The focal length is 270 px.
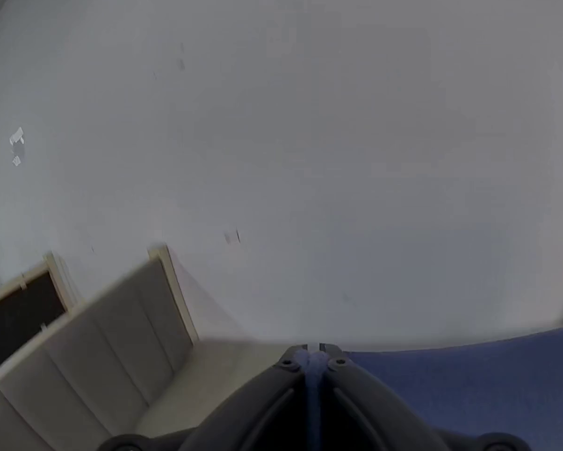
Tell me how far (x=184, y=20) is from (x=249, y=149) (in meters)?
0.474

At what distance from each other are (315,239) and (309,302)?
20.6 centimetres

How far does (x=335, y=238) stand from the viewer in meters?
0.699

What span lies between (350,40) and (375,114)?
201mm

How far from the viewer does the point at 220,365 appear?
0.775 meters

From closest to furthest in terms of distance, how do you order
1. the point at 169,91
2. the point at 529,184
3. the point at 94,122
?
1. the point at 529,184
2. the point at 169,91
3. the point at 94,122

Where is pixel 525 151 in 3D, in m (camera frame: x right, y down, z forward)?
(0.632, -0.209, 0.482)

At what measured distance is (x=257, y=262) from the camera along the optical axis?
2.573 ft

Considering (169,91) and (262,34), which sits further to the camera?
(169,91)

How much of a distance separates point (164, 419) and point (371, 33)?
114.4 centimetres

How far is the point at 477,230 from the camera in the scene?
0.584 m

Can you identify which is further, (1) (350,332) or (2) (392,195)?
(1) (350,332)

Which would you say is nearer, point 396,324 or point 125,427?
point 125,427

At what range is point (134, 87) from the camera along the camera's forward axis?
2.373ft

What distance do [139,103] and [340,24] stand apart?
638mm

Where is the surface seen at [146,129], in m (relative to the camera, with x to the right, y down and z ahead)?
(-0.436, -0.304, 0.754)

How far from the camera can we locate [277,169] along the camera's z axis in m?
0.686

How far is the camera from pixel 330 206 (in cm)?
67.8

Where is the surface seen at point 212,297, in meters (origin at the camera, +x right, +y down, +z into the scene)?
(-0.241, 0.241, 0.873)

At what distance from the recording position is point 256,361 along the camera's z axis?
77.4cm

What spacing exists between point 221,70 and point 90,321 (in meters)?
0.724

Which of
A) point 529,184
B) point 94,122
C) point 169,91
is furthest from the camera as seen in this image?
point 94,122

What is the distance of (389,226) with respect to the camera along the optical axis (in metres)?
0.651
